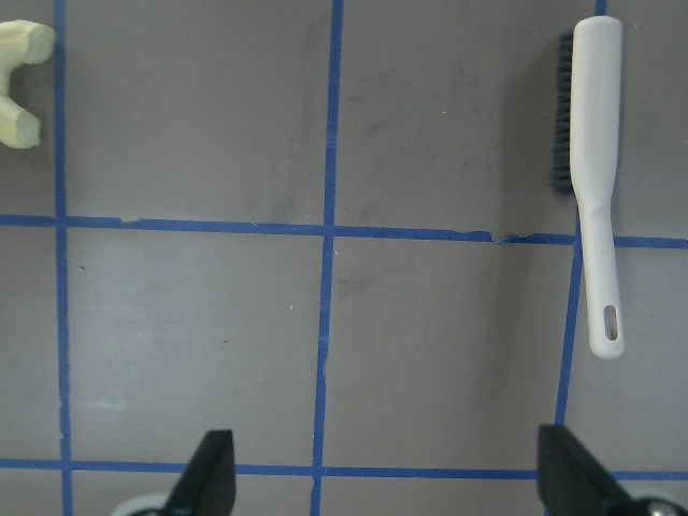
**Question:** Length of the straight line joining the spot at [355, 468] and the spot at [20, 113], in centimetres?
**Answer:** approx. 44.2 centimetres

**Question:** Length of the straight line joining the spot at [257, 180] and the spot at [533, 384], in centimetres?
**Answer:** approx. 33.0 centimetres

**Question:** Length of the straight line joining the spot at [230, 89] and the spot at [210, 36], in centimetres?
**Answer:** approx. 4.8 centimetres

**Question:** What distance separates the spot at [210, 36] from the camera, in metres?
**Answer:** approx. 0.434 metres

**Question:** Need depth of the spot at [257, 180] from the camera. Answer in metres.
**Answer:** approx. 0.453 metres

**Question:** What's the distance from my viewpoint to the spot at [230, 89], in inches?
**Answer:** approx. 17.4 inches

